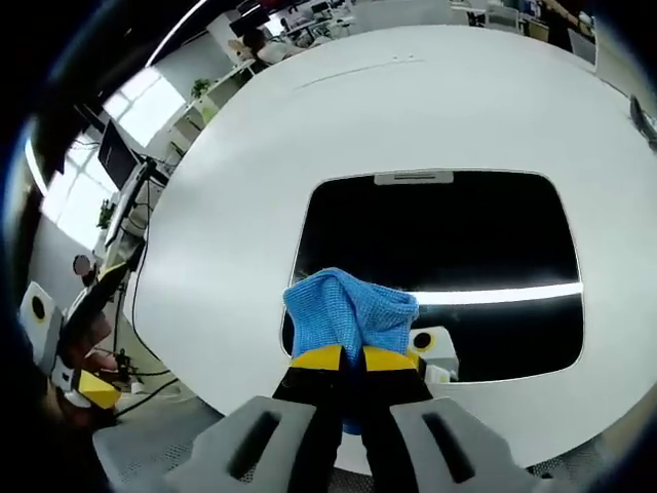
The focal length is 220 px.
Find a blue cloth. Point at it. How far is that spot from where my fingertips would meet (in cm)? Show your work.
Where the fingertips would meet: pixel (357, 338), depth ≈ 12.8 cm
Blue cloth: pixel (334, 308), depth ≈ 11.3 cm
Forward = object depth - fingertip depth = 11.3 - 12.8 = -1.5 cm
Right of the fingertips ≈ -1.4 cm
Down from the fingertips ≈ -2.4 cm
Straight-line distance = √(forward² + right² + down²) = √((-1.5)² + (-1.4)² + (-2.4)²) = 3.2 cm
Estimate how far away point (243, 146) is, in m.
0.321
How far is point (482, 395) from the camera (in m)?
0.093
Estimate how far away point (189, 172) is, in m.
0.415
